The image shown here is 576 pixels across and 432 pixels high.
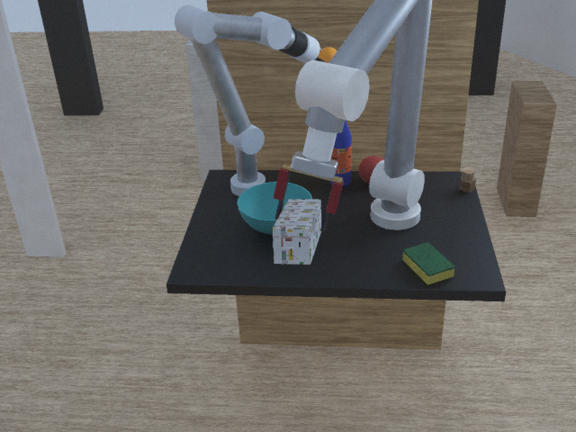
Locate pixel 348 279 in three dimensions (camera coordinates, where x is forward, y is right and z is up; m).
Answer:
(1.541, 0.135, -0.141)

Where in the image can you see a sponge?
(428, 263)

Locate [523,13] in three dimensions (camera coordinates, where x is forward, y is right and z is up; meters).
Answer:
(5.119, 1.744, 1.497)

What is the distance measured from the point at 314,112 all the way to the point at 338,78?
8.0 centimetres

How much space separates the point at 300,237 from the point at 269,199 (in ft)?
1.781

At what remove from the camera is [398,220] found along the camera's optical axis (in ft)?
5.511

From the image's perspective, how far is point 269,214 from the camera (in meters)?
1.772

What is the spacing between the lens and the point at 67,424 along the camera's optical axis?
237.9 cm

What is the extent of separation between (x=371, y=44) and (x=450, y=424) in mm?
1494

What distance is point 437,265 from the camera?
152.4 cm

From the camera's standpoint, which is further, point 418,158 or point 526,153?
point 526,153

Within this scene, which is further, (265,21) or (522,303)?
(522,303)

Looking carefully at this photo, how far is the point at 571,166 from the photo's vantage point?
378.7cm

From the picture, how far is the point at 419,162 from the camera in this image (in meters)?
2.203

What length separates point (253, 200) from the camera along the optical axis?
1767mm

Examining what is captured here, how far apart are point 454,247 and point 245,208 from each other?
52.1 cm

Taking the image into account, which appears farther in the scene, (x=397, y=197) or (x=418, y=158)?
(x=418, y=158)

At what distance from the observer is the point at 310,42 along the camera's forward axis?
1732mm
